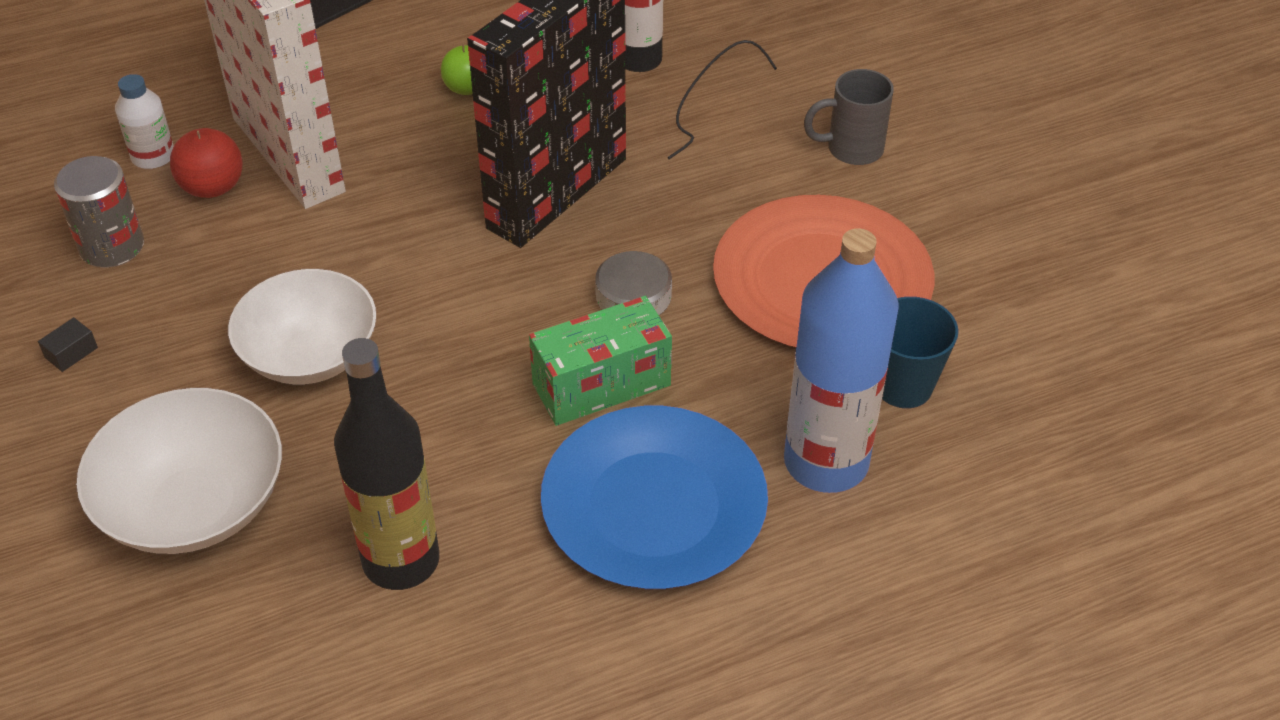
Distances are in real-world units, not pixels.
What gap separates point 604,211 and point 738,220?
16.1 centimetres

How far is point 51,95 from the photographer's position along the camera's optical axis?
6.521ft

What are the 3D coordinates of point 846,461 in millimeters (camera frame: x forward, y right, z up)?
(1538, 204, -100)

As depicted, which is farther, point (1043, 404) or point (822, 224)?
point (822, 224)

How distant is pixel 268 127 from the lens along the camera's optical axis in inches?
71.93

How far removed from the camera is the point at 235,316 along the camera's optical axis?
5.465ft

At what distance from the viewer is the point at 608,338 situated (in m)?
1.605

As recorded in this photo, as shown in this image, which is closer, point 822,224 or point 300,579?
point 300,579

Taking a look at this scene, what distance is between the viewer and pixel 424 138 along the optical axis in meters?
1.934

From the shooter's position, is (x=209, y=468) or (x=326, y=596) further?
(x=209, y=468)

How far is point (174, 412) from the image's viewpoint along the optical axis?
1590 mm

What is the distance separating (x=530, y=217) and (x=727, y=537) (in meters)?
0.478

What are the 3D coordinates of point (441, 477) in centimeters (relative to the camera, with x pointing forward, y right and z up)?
(158.6, -20.2, -11.9)

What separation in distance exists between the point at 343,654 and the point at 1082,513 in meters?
0.735

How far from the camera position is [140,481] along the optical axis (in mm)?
1570

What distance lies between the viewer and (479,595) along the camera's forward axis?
1.492 m

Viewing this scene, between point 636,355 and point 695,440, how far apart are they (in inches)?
4.19
